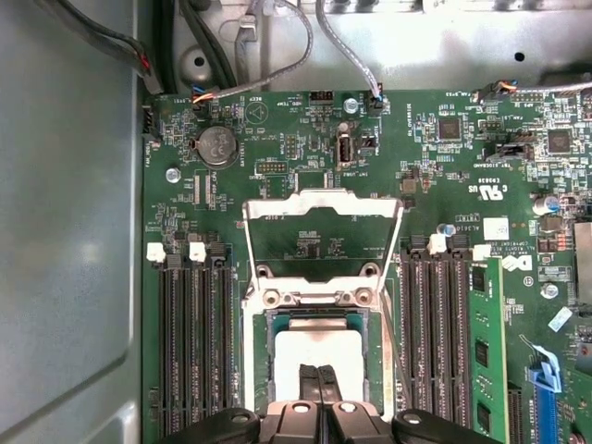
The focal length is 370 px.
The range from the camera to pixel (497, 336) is 15.8 cm.
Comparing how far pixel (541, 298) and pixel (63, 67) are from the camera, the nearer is pixel (63, 67).
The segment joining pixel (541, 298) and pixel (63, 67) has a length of 24.0 cm.
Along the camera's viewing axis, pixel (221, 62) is 20.8 cm out.
